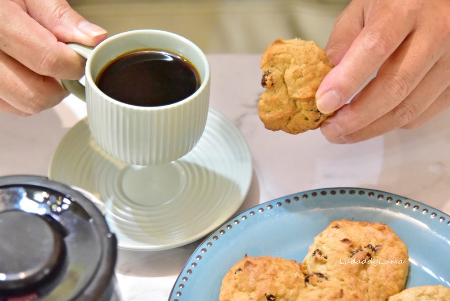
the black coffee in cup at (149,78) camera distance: 43.6cm.
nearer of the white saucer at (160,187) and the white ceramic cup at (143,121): The white ceramic cup.
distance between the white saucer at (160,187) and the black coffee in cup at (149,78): 8.8cm.
